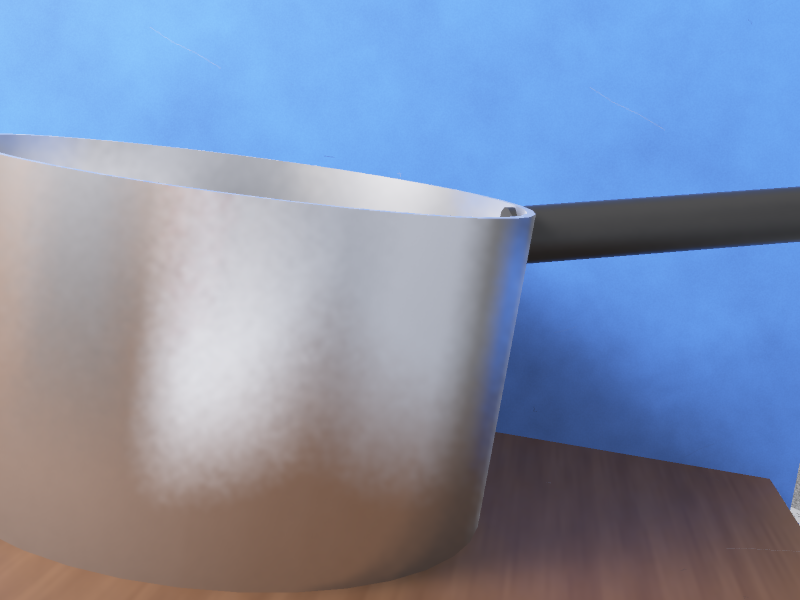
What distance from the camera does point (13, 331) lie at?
33.1cm

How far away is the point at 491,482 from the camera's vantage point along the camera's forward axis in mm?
464

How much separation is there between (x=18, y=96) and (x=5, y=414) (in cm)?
26.1

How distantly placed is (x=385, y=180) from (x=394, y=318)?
0.171 m

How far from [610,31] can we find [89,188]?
28.2 cm

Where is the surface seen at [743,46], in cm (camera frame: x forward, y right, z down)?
(50.2, 15.3, -11.3)

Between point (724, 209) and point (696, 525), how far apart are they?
0.125m

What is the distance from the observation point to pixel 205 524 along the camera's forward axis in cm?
32.4

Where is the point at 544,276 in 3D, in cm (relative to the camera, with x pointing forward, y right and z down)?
(52.9, 6.8, -1.1)

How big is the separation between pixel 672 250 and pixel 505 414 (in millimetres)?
138

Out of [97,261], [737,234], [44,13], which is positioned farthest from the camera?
[44,13]

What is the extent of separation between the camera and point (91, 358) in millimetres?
319

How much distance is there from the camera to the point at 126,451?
32.1 centimetres

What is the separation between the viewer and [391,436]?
1.110ft

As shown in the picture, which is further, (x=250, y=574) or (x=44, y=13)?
(x=44, y=13)

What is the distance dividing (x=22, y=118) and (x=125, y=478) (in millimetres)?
288

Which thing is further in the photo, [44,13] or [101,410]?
[44,13]

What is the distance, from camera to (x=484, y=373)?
1.204 feet

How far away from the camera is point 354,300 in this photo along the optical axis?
1.052ft

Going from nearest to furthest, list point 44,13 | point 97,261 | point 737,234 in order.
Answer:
point 97,261 → point 737,234 → point 44,13

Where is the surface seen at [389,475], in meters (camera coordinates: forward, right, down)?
(0.342, -0.003, 0.053)

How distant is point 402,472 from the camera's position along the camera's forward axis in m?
0.344
